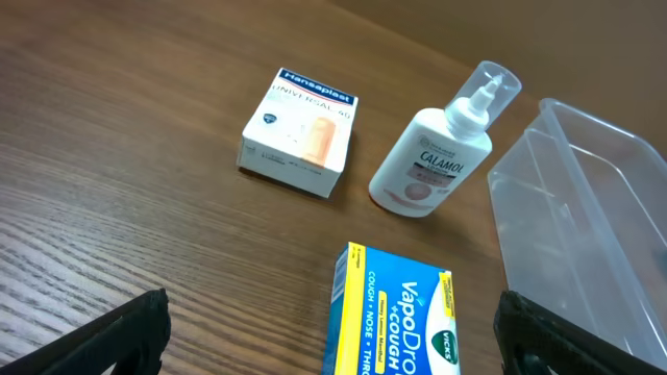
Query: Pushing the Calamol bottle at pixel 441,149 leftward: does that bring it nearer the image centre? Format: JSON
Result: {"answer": "yes"}
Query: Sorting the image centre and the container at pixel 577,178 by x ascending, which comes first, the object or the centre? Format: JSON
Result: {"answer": "the centre"}
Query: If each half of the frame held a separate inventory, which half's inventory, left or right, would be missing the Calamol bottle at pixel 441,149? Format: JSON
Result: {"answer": "left"}
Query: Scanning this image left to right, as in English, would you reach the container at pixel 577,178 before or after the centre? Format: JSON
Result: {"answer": "after"}
